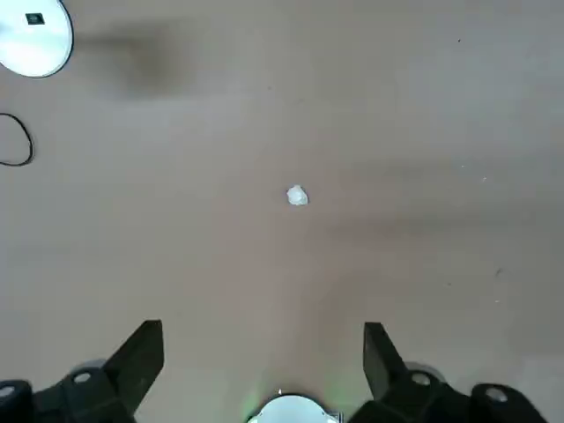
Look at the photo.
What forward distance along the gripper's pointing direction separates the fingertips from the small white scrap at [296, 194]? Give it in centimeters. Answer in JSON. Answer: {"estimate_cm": 42.8}
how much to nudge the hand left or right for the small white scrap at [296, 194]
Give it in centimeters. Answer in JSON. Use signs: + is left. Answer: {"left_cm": -2.3}
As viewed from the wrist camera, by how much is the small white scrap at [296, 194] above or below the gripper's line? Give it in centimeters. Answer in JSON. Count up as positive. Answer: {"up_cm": 3.4}
